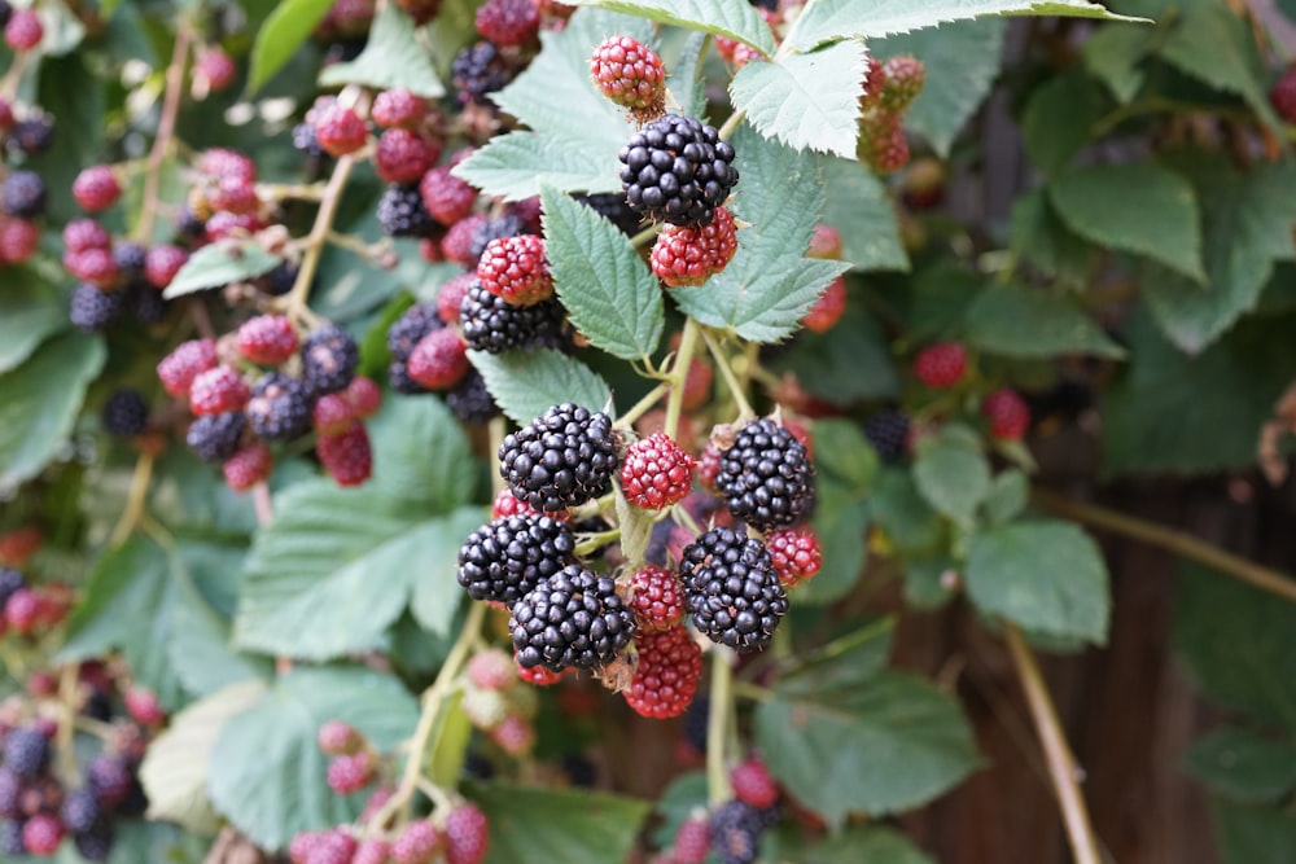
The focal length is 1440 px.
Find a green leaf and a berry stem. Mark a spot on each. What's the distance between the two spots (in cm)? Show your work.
Green leaf: pixel (364, 544), depth ≈ 35.8 cm
Berry stem: pixel (165, 132), depth ≈ 38.4 cm
Offset in the image plane ≈ 12.2 cm
Depth offset = 38.4 - 35.8 = 2.6 cm
Straight-line distance = √(offset in the image plane² + depth offset²) = √(12.2² + 2.6²) = 12.5 cm
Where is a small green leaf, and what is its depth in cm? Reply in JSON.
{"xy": [292, 757], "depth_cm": 35.3}
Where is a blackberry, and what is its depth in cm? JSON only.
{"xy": [732, 590], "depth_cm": 23.7}
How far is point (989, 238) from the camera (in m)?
0.48
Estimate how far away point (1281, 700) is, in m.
0.46
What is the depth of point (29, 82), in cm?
39.1
